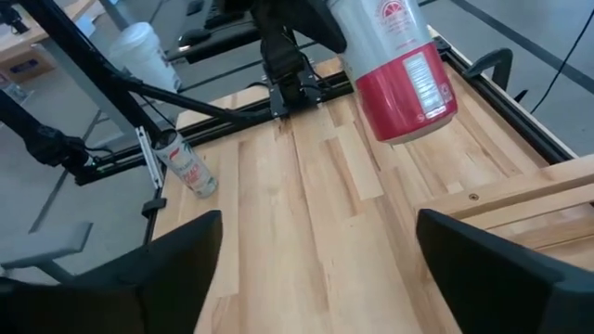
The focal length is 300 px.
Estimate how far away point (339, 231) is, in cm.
49.4
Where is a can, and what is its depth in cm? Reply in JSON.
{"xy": [393, 65], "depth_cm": 21.1}
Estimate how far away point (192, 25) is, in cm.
115.6
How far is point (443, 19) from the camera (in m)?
2.335
